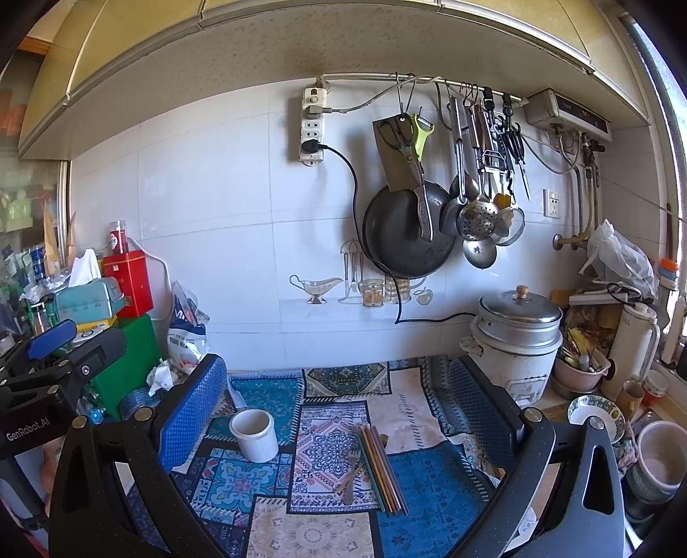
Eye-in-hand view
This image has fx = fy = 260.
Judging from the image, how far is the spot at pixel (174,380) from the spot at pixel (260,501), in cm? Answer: Roughly 41.8 centimetres.
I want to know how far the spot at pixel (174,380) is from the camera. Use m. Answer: Roughly 0.601 metres.
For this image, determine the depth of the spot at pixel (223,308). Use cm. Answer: Roughly 68.7 centimetres.
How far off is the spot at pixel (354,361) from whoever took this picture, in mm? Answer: Roughly 721 millimetres.
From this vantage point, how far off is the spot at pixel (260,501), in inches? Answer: Roughly 13.9 inches.
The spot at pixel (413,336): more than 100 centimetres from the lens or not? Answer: No.
